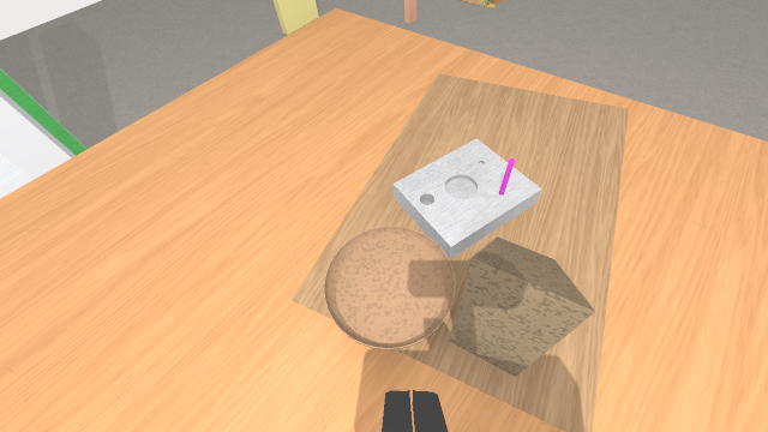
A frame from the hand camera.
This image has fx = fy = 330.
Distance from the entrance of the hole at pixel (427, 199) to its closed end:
1.3 centimeters
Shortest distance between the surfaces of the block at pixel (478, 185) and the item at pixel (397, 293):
0.6 centimeters
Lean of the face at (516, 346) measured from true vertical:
0 degrees
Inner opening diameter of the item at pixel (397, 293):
12.3 centimeters
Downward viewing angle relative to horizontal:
54 degrees
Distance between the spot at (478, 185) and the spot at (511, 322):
19.1 centimeters
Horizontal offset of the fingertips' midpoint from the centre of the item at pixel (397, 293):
12.2 centimeters
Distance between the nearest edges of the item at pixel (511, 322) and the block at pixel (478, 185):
0.7 centimeters
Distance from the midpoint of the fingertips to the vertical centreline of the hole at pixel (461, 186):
23.6 centimeters
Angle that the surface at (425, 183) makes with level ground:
0 degrees
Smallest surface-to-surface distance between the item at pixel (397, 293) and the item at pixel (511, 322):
0.9 centimeters
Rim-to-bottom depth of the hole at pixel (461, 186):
0.6 centimeters
